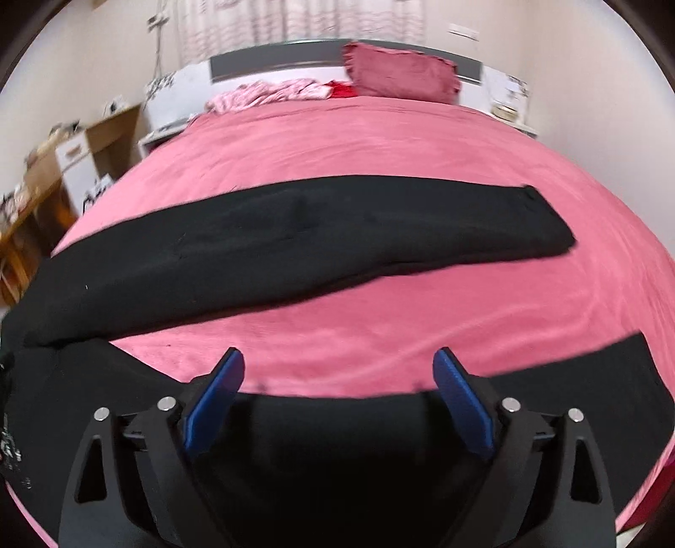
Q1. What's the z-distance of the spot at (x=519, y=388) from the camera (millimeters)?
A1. 119 mm

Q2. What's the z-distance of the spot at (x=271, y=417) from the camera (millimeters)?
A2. 118 mm

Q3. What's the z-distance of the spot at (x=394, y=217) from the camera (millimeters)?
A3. 226 mm

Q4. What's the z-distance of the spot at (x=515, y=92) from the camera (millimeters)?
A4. 1120 mm

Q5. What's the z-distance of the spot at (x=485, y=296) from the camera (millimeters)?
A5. 186 mm

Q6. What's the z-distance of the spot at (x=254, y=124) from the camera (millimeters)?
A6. 664 mm

